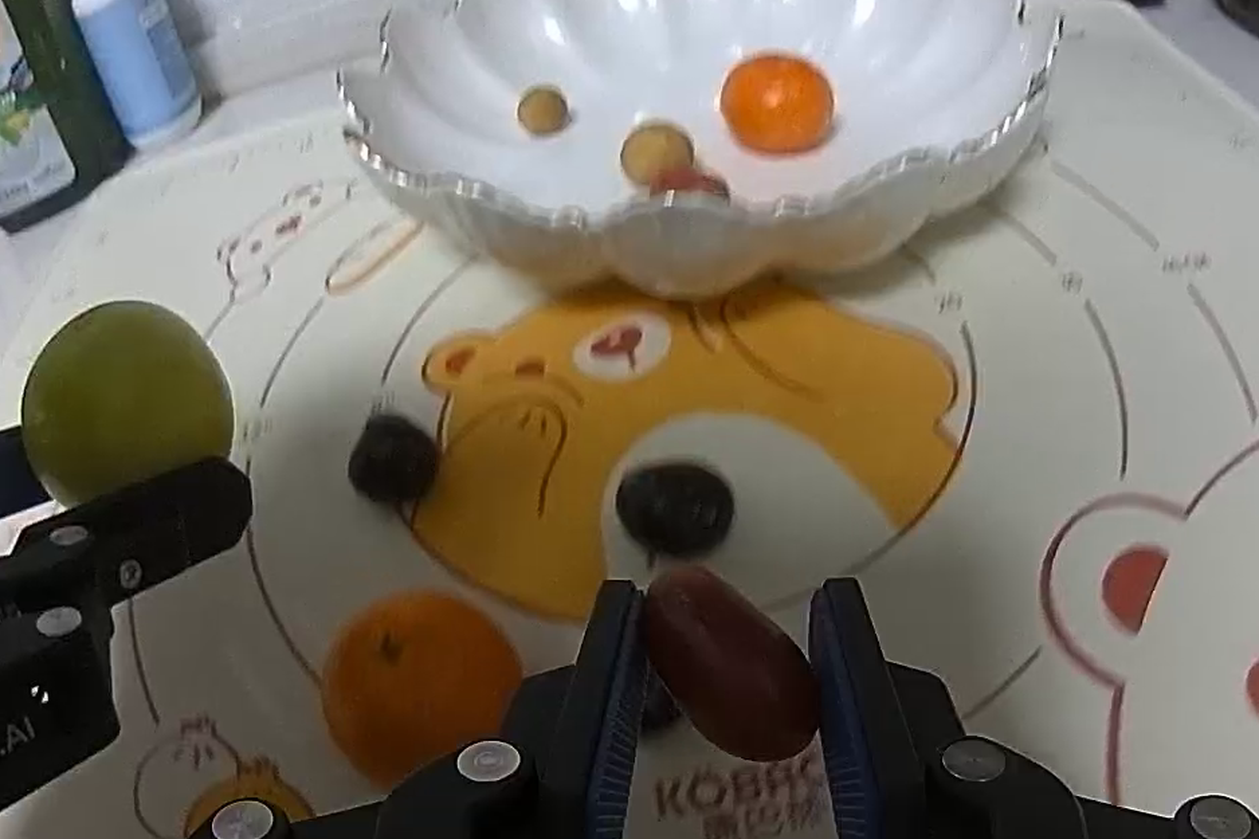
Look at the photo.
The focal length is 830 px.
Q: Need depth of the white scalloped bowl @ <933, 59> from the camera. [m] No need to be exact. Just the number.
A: 0.35
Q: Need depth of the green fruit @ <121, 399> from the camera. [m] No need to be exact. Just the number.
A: 0.12
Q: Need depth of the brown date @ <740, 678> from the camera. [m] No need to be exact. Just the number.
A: 0.10
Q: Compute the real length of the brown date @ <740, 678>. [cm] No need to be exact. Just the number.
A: 3
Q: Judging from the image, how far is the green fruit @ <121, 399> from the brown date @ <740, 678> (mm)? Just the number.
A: 122
